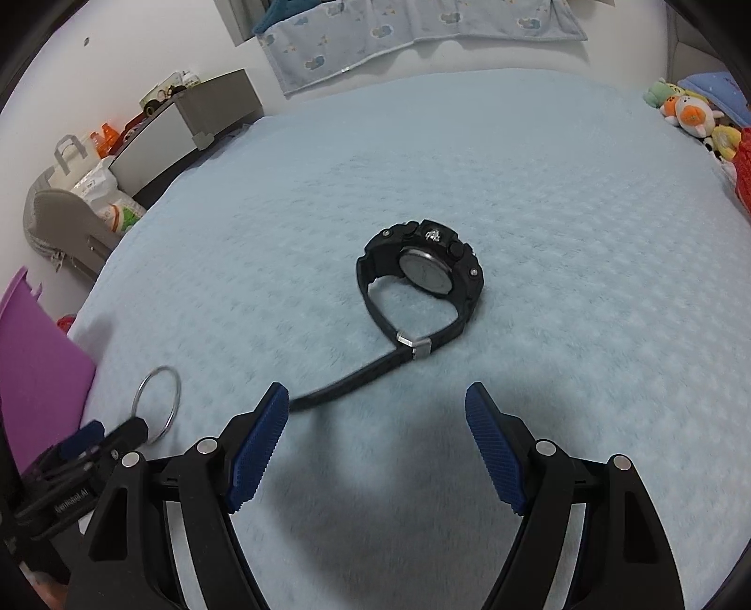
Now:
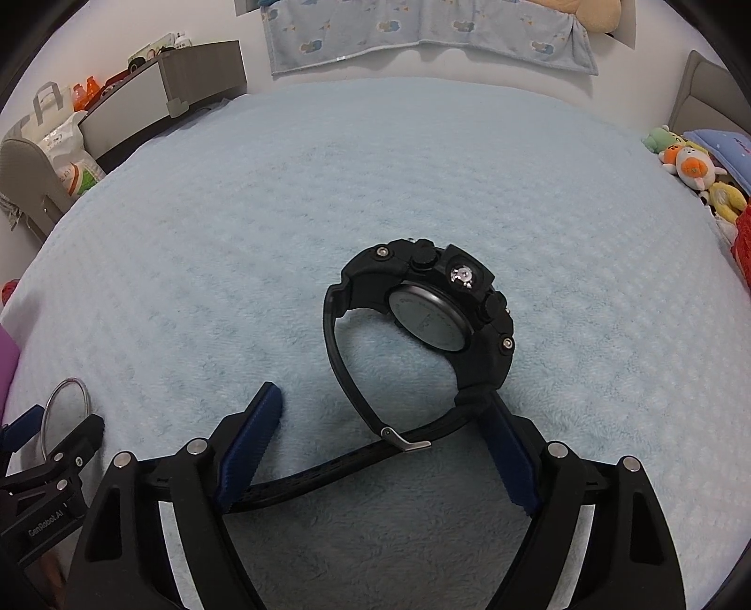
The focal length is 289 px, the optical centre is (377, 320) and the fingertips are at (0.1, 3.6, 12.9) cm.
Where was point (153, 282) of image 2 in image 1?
[228, 284]
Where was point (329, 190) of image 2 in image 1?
[359, 196]
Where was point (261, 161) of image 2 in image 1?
[298, 178]
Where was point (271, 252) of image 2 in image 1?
[321, 249]
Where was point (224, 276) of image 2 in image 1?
[288, 270]
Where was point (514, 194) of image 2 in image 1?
[505, 177]
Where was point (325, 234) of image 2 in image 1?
[360, 230]
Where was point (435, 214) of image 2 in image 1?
[442, 203]
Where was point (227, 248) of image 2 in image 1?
[286, 251]
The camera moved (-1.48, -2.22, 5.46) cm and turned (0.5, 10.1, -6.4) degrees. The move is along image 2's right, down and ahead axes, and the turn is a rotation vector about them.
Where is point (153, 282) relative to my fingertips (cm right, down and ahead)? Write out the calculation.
Match in image 1: (228, 284)
Lens distortion: noticeable, but triangulation still works here
Corrected for the turn = (228, 284) rotated by (-0.5, -10.1, 6.4) degrees = (162, 261)
Shift in y = 261 - 282 = -21 px
Pixels from centre = 261 - 320 = -59 px
Depth = (focal length × move down - pixels from centre × move ahead) / shift = (289 × (-2.22) - (-59) × 5.46) / (-21) = (-641.58 - (-322.14)) / (-21) = -319.44 / (-21) = 15.2 cm
Right of the camera ≈ -15.2 cm
Down from the camera ≈ -2.6 cm
Offset = (right, down, depth) - fingertips = (-15.2, -2.6, 15.2) - (0.1, 3.6, 12.9) = (-15.3, -6.2, 2.3) cm
Is that point where the fingertips would close? no
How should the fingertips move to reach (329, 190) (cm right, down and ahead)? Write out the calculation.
Match in image 1: (359, 196)
Lens distortion: too large to triangulate
Depth ≈ 19.7 cm
Right of the camera ≈ -3.6 cm
Down from the camera ≈ -9.7 cm
Offset = (right, down, depth) - fingertips = (-3.6, -9.7, 19.7) - (0.1, 3.6, 12.9) = (-3.7, -13.3, 6.8) cm
Is that point where the fingertips would close? no
